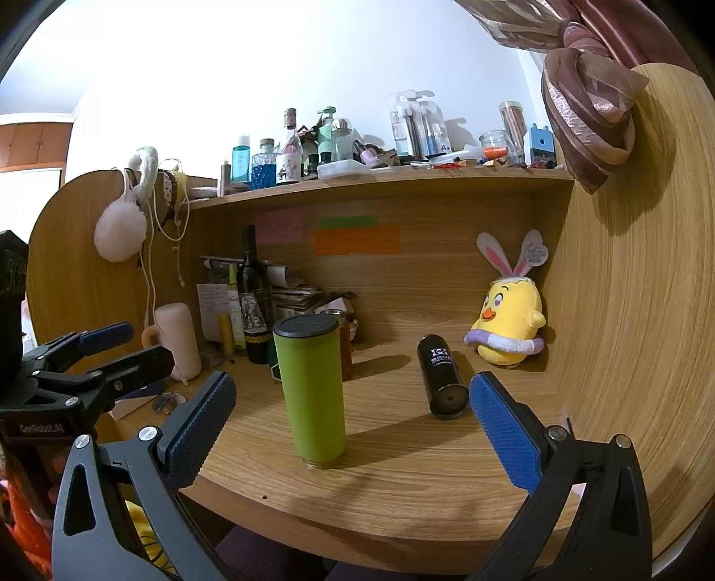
quick check: the yellow plush chick @ (510,326) or the spot at pixel (379,424) closer to cam?
(a) the spot at pixel (379,424)
(b) the yellow plush chick @ (510,326)
-> a
